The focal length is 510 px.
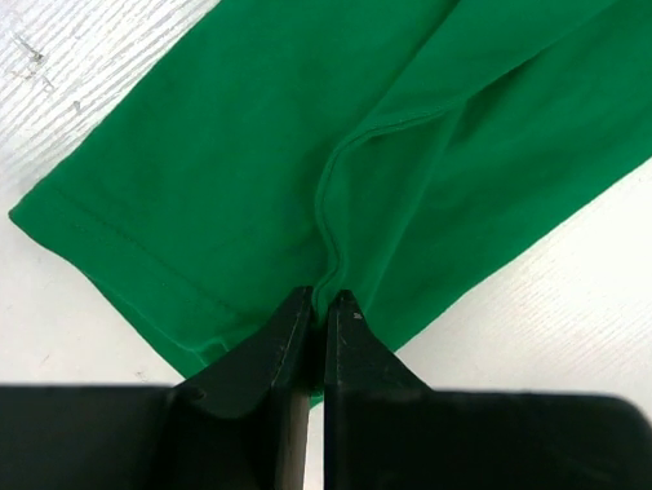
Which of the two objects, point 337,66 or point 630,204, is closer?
point 337,66

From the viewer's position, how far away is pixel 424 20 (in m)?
0.188

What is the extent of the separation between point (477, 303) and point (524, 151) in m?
0.080

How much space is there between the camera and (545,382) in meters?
0.264

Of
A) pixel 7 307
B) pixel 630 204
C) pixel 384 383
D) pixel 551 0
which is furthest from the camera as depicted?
pixel 630 204

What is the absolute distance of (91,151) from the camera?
18.6 centimetres

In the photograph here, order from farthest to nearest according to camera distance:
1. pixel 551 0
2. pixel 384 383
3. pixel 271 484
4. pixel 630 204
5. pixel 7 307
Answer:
pixel 630 204 > pixel 7 307 > pixel 551 0 > pixel 384 383 > pixel 271 484

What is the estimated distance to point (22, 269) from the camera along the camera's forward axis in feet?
0.710

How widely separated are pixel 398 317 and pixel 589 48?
0.435ft

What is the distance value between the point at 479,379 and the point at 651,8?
18.2 centimetres

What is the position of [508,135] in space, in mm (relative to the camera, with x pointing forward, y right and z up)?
(197, 72, 43)

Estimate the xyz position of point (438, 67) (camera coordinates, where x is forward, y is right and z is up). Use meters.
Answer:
(0.185, 0.042, 0.066)

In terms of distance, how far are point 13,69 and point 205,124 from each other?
0.079 m

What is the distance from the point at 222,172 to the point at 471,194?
100 millimetres

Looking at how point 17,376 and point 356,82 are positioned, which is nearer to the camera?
point 356,82

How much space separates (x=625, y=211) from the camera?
9.52 inches

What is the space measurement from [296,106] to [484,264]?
0.103 metres

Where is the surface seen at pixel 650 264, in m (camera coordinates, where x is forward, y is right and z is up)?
(0.252, 0.166, -0.010)

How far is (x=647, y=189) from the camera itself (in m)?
0.240

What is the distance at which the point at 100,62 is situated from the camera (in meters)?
0.198

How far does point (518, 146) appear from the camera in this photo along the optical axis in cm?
20.1

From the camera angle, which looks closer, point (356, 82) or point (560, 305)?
point (356, 82)

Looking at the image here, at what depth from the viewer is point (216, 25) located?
0.602 ft
